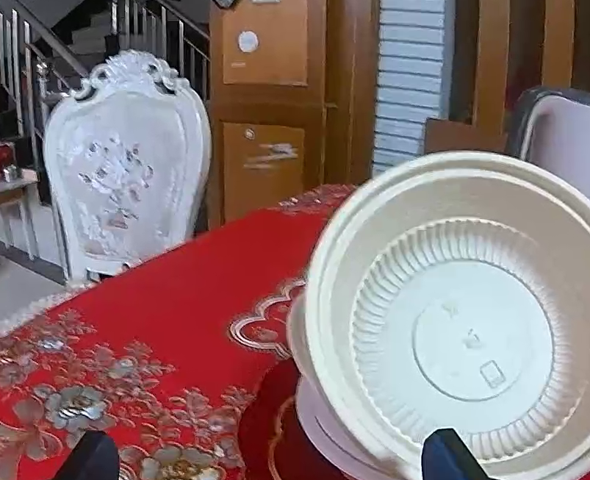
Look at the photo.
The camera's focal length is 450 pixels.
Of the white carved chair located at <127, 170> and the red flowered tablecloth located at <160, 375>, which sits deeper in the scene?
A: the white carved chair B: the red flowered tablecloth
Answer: A
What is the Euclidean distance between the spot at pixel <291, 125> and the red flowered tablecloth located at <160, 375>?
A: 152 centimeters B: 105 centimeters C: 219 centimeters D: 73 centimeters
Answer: B
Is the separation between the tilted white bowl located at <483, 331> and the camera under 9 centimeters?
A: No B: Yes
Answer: A
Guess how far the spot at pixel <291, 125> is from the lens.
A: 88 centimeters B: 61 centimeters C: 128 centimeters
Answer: C
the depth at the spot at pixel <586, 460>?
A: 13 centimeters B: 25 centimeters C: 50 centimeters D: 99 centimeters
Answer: A
